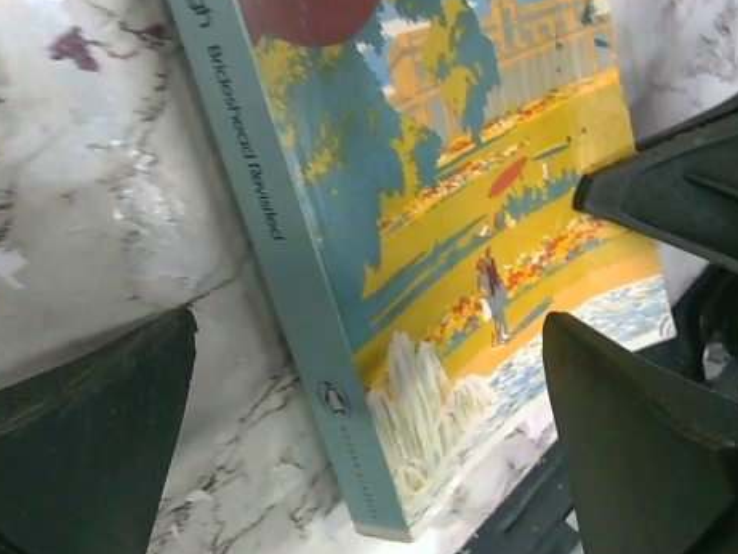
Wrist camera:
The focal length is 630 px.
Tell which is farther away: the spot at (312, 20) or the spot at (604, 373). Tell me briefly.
That would be the spot at (312, 20).

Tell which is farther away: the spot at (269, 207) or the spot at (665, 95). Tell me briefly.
That would be the spot at (665, 95).

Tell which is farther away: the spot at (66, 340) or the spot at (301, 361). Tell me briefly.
That would be the spot at (301, 361).

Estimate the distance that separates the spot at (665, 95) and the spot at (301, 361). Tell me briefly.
It comes to 22.3 centimetres.

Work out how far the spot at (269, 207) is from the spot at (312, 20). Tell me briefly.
Looks like 4.2 centimetres.

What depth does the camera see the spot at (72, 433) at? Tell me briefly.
About 9.7 centimetres from the camera.

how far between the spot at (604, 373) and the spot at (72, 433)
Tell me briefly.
I get 8.5 centimetres.

